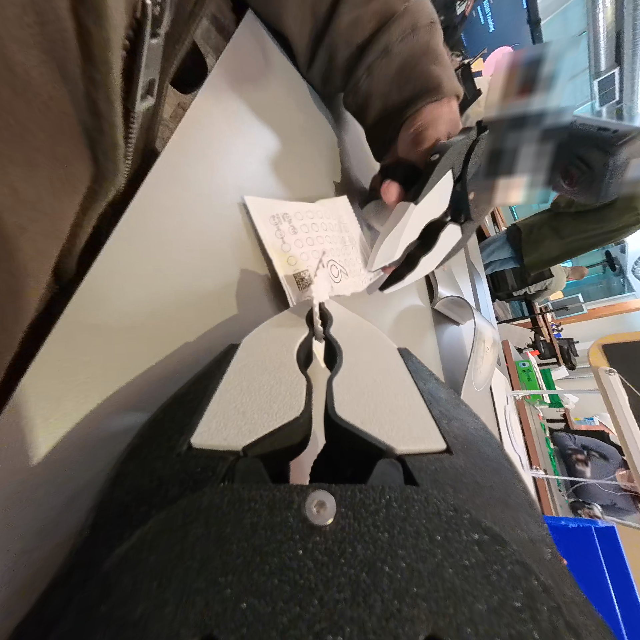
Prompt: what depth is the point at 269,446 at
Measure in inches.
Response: approximately 2.6 inches

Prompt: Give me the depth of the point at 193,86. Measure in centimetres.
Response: approximately 16.7 centimetres

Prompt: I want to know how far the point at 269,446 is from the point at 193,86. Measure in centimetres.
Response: approximately 21.4 centimetres

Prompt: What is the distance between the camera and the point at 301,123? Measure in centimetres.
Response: approximately 23.7 centimetres

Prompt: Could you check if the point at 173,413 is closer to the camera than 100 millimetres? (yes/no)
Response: yes

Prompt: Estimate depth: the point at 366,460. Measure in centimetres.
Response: approximately 6.9 centimetres

